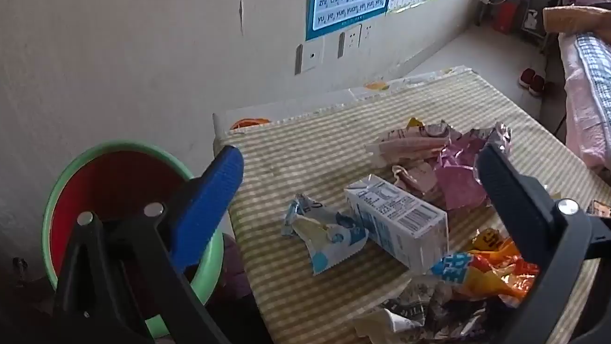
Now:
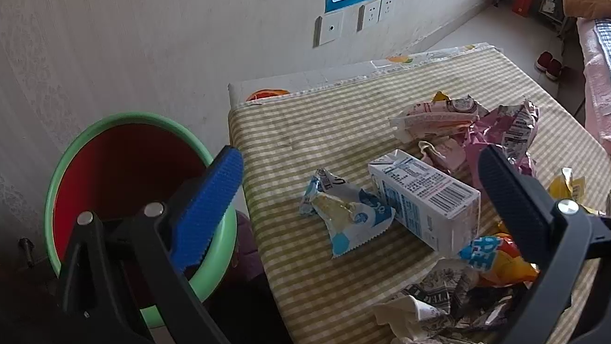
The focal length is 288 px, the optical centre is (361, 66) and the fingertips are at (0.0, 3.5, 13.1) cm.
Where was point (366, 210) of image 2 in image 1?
[342, 231]
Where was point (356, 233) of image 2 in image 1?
[333, 252]
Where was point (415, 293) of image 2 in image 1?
[391, 307]
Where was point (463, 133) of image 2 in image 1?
[435, 157]
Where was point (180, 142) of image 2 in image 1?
[167, 169]
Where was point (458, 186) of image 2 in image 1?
[426, 207]
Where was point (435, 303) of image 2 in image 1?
[411, 316]
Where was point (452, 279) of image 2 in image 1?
[426, 294]
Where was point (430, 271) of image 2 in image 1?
[406, 287]
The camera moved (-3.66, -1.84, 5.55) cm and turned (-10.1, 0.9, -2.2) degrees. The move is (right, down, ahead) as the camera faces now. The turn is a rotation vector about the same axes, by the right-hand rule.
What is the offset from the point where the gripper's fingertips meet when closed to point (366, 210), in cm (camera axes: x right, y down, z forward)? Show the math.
In image 1: (342, 231)
Lens distortion: too large to triangulate
Estimated depth: about 22.9 cm
Right of the camera: about 0.4 cm
Down from the camera: about 12.6 cm
Offset = (right, down, depth) - fingertips = (0.4, 12.6, 22.9) - (0.0, 3.5, 13.1) = (0.4, 9.1, 9.8) cm
Between the fingers? no
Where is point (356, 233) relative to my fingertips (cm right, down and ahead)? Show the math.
In image 1: (333, 252)
Lens distortion: too large to triangulate
Estimated depth: about 21.9 cm
Right of the camera: about -0.4 cm
Down from the camera: about 14.4 cm
Offset = (right, down, depth) - fingertips = (-0.4, 14.4, 21.9) - (0.0, 3.5, 13.1) = (-0.4, 10.9, 8.8) cm
Between the fingers? no
